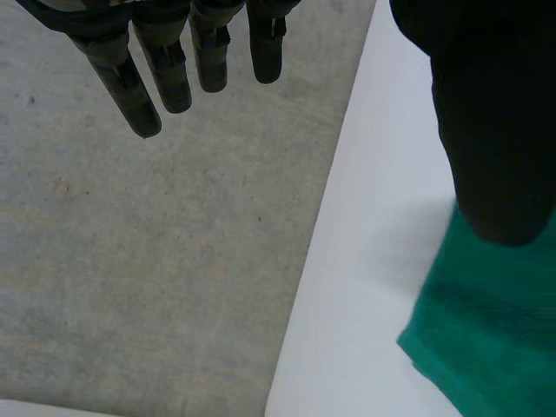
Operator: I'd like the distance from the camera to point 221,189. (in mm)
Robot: Estimated at 576 mm.
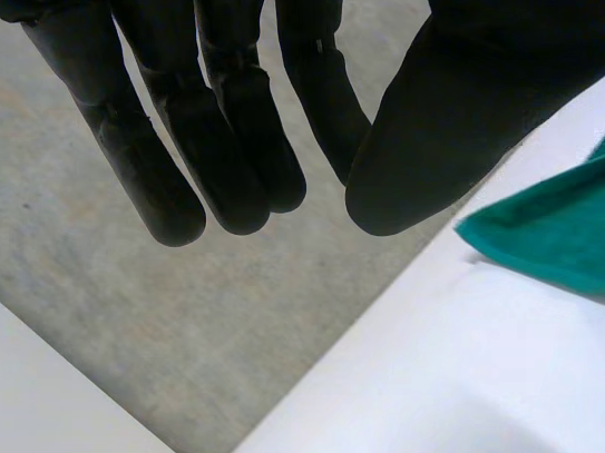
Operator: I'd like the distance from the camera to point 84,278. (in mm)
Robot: Estimated at 624 mm.
